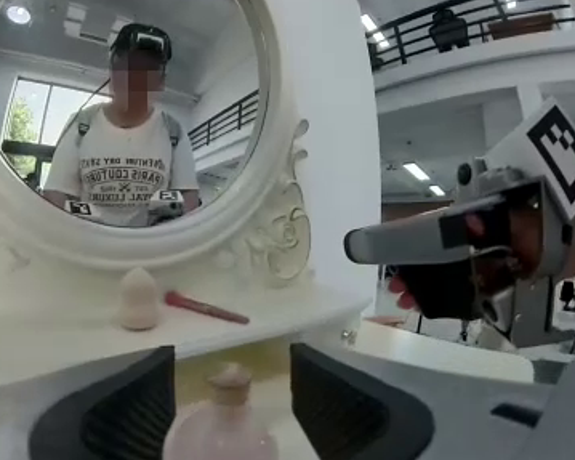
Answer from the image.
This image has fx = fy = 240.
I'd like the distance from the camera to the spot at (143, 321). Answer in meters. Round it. 0.19 meters, roughly.
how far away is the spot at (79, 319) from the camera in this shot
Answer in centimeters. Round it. Its depth is about 18 centimeters.
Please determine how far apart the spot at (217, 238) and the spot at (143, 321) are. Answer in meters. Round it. Straight line: 0.15 meters.
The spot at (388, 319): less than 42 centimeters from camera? No
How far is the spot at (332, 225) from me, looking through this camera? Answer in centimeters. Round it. 58 centimeters from the camera.
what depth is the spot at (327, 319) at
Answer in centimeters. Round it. About 33 centimeters from the camera.
